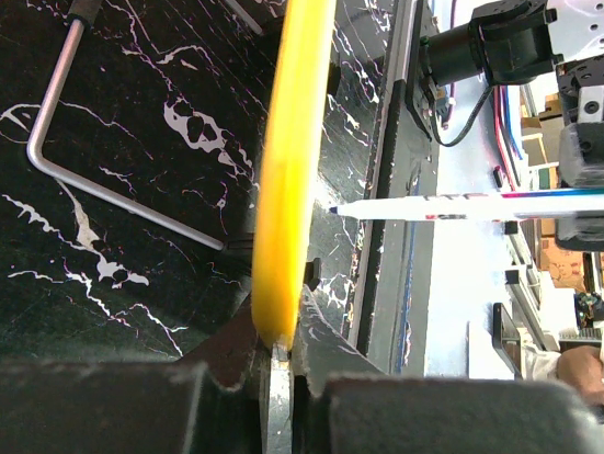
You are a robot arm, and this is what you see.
Pixel (430, 236) is how far from the camera? Report lengths in centimeters.
50.7
is pixel (230, 125) further away than 30 cm from cam
No
Checking: how far is pixel (574, 20) from my camera right now? Report lengths in centimeters.
43.8
Under 22 cm from the camera, pixel (463, 40)?
No
Q: distance between pixel (574, 20) and pixel (544, 281)? Report lengths in centimeters.
77.6
Work out how far pixel (544, 281) is from the camera's viewpoint. Report lengths in centimeters.
105.8
I need to know which of pixel (391, 189) and pixel (319, 34) is farther from the camera.
pixel (391, 189)
